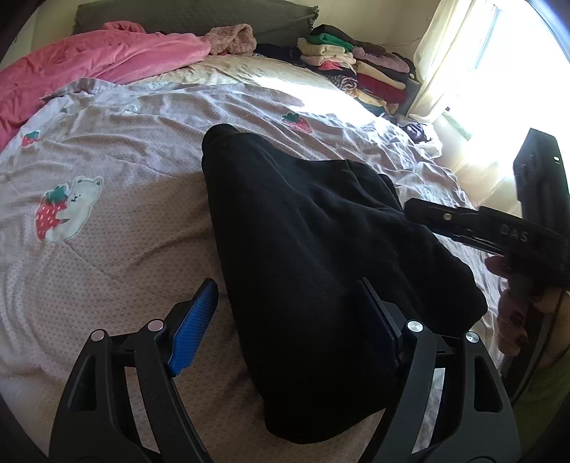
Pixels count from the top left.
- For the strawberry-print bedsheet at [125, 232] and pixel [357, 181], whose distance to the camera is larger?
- Pixel [357, 181]
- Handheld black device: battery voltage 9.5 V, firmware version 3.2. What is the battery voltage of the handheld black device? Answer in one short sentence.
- The battery voltage of the handheld black device is 9.5 V.
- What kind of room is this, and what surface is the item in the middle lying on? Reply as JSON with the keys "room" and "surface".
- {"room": "bedroom", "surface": "bed"}
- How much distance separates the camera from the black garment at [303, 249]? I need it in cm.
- Approx. 12.5 cm
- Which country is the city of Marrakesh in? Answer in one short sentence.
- Marrakesh is in Morocco.
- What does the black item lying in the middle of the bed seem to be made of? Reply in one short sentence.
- It seems to be made of soft fabric.
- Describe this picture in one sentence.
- A black garment lies spread out on a bed with a printed sheet, with gripper parts in the foreground, a hand holding a black device at the right, and a pile of folded clothes in the background.
